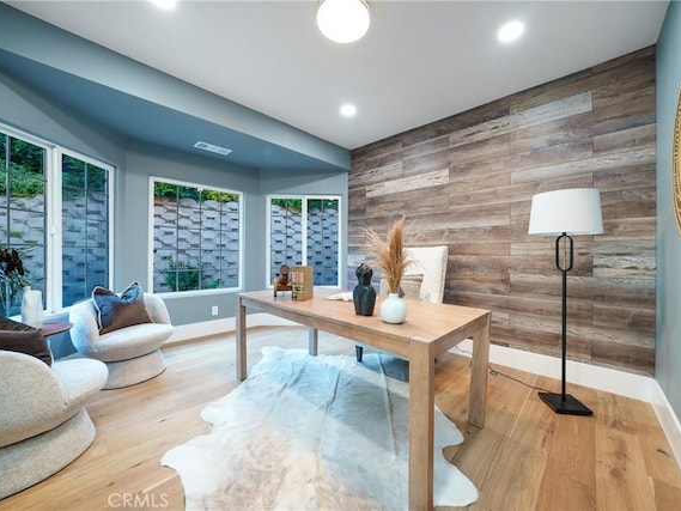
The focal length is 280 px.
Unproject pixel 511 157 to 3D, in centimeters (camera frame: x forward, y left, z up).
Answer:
(272, -166, 95)

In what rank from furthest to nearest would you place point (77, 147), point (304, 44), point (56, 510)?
point (77, 147) > point (304, 44) > point (56, 510)

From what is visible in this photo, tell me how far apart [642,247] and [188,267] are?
457 cm

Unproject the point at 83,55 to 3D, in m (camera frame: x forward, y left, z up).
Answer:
(2.00, 1.86, 1.44)

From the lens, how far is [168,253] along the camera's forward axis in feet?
11.6

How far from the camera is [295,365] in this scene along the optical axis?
2.63 metres

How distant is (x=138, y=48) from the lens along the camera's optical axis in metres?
2.11

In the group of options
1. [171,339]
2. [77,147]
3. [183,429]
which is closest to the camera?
[183,429]

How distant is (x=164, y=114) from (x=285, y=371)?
2.59 m

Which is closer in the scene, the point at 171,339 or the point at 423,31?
the point at 423,31

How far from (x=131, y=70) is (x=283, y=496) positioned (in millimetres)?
3082

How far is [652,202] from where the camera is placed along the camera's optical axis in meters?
2.06

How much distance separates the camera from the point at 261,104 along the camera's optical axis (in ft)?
9.55

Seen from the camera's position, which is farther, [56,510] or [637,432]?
[637,432]

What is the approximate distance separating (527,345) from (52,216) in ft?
14.6

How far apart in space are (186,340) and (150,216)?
1.58m

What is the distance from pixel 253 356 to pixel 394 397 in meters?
1.54

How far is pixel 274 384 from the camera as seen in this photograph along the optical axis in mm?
2251

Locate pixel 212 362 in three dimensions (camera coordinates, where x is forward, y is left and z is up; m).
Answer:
(2.75, 1.28, -1.06)

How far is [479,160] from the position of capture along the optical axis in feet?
9.63

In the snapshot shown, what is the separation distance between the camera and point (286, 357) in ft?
9.33

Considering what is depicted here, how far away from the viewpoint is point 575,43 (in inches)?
81.2

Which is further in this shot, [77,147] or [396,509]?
[77,147]
